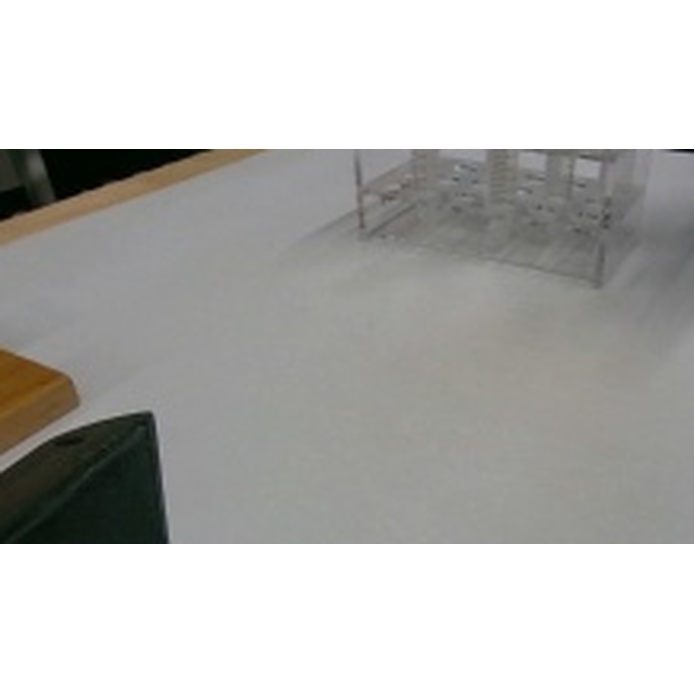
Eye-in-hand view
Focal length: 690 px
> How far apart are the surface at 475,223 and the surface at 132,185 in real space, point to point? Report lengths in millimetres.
335 millimetres
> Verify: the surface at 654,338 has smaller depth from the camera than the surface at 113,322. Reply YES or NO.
YES
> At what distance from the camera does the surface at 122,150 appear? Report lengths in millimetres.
2477 millimetres
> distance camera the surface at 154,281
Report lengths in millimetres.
411 millimetres
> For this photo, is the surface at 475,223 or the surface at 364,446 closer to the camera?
The surface at 364,446
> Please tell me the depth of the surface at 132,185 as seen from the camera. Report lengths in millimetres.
620 millimetres
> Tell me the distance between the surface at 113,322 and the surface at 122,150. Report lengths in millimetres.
2284 millimetres
